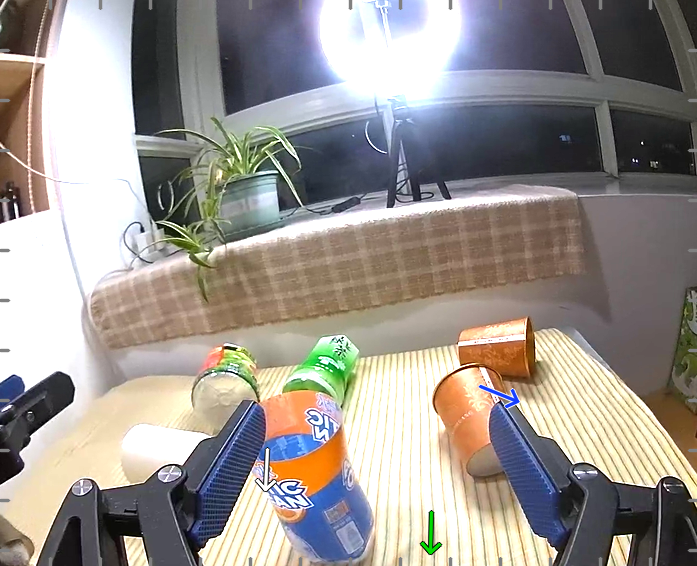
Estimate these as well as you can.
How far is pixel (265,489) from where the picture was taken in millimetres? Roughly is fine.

~154 millimetres

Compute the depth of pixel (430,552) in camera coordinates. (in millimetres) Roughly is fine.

~170 millimetres

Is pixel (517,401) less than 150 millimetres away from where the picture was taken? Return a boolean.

false

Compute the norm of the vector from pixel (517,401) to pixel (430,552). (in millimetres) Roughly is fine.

~185 millimetres

